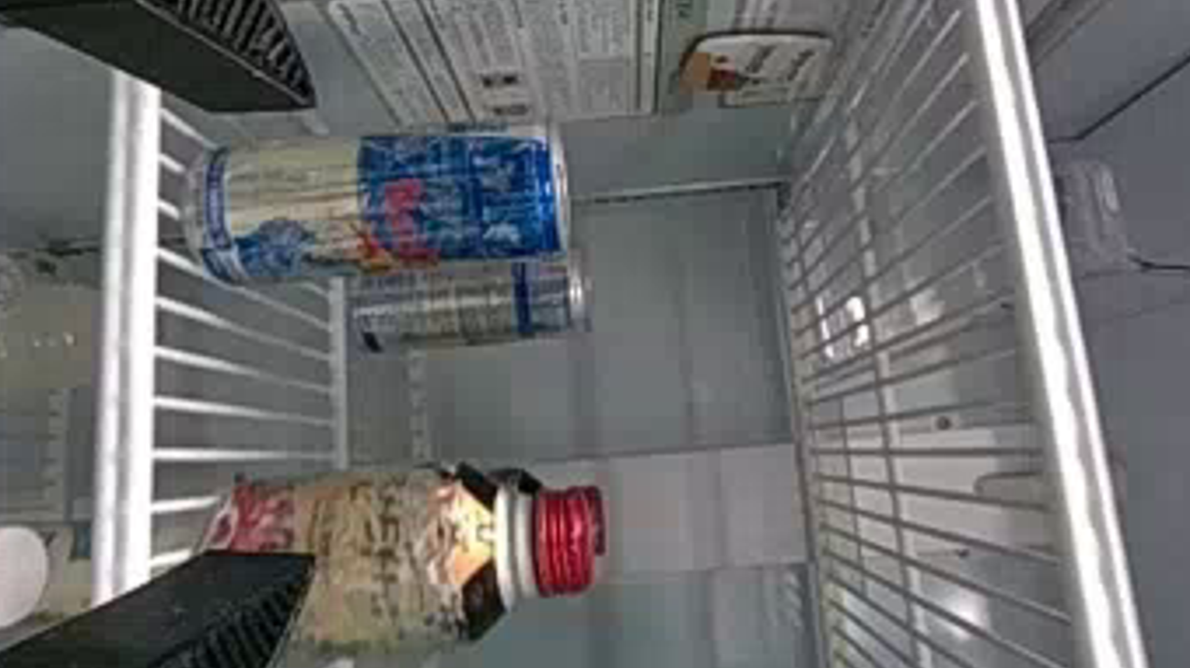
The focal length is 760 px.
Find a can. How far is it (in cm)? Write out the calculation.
Pixel: (320, 208)
Edges: (182, 219), (566, 189)
Size in the image = √((566 - 182)² + (219 - 189)²) = 385 px
Real size ≈ 13.5 cm
Depth = focal length · real size / size in the image = 760 · 13.5 / 385 = 26.6 cm
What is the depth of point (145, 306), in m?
0.24
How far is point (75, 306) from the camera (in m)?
0.42
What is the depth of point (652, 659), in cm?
54.5
